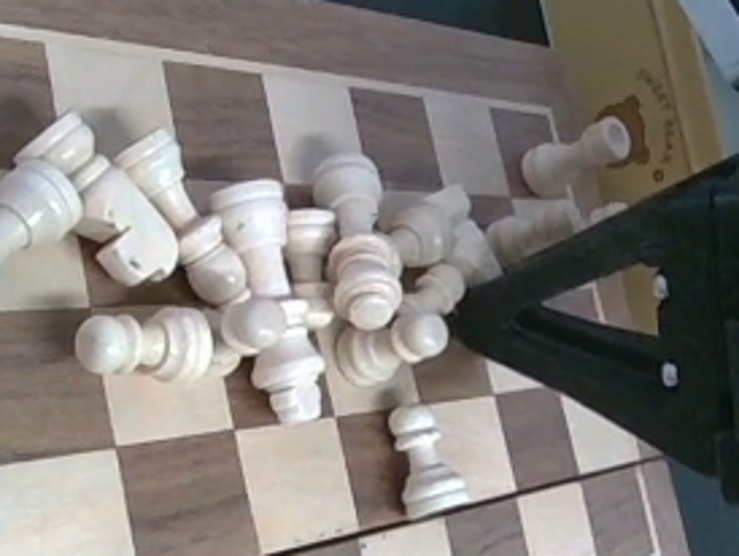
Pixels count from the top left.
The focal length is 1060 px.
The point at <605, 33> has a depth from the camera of 40.2 cm.
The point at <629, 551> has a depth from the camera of 32.4 cm.
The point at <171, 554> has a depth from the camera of 21.4 cm.
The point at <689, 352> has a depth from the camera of 23.9 cm.
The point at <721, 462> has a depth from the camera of 23.1 cm.
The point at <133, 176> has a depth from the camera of 22.1 cm.
